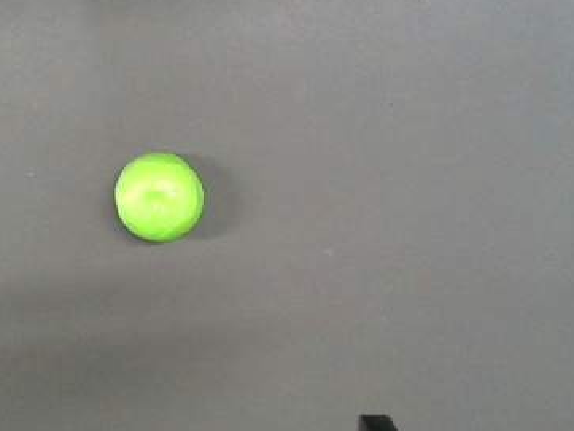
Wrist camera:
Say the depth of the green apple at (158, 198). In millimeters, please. 509mm
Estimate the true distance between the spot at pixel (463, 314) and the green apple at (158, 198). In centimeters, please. 32.0cm
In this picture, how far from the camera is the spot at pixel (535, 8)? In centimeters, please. 57.3cm
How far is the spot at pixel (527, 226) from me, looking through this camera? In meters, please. 0.612m
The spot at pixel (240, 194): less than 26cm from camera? no
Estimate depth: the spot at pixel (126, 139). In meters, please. 0.556m
